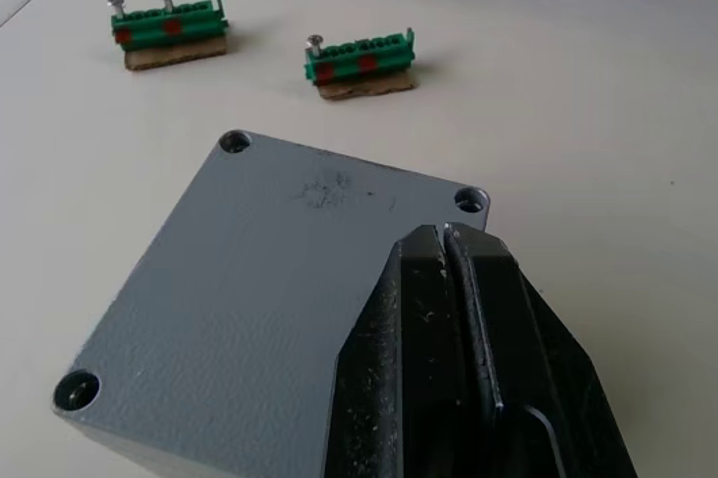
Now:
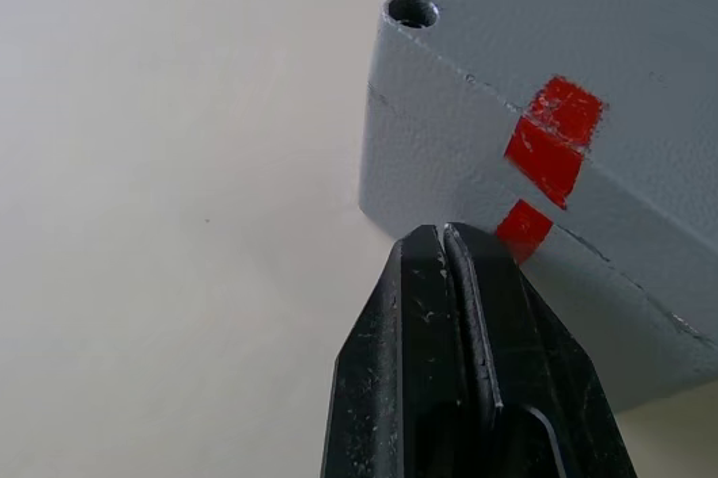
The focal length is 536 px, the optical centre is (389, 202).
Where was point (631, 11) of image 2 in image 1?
[272, 276]
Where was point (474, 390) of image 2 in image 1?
on the gripper
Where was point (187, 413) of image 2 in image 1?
out of view
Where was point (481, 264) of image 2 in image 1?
on the gripper
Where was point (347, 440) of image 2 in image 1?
on the gripper
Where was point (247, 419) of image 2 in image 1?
out of view
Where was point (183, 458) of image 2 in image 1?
out of view
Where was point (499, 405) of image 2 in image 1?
on the gripper
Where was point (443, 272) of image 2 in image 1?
on the gripper
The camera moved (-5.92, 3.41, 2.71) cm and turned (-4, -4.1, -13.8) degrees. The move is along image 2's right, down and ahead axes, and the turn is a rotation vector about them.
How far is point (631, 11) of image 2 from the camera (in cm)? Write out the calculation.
In image 1: (272, 276)
Lens distortion: small
With the camera's turn undone = (272, 276) rotated by (4, 4.1, 13.8) degrees = (302, 213)
Parallax in x = 302 - 631 = -329 px
Pixels from centre = 302 - 389 = -87 px
Depth = (focal length * move right - pixels from centre * move ahead) / parallax = (536 * (-5.92) - (-87) * 2.71) / (-329) = (-3173.12 - (-235.77)) / (-329) = -2937.35 / (-329) = 8.9 cm
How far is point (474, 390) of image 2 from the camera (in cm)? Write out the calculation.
In image 1: it moves with the camera, so can't triangulate
Depth: about 6.1 cm
